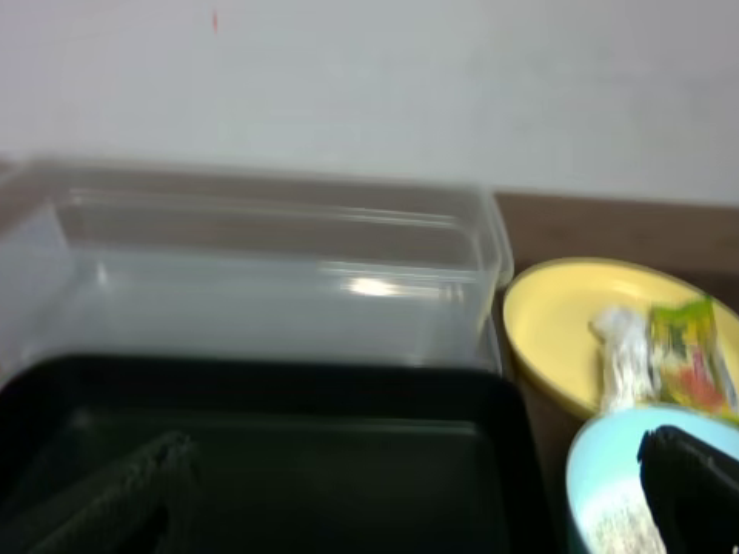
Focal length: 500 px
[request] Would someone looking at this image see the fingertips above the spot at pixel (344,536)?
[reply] yes
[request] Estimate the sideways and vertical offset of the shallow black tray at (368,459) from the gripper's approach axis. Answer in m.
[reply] left by 0.027, then down by 0.141
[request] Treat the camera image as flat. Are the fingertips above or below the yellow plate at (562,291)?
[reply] below
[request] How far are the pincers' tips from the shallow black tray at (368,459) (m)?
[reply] 0.196
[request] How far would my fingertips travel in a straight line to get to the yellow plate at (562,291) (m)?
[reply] 0.346
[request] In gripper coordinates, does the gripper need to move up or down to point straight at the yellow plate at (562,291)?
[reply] down
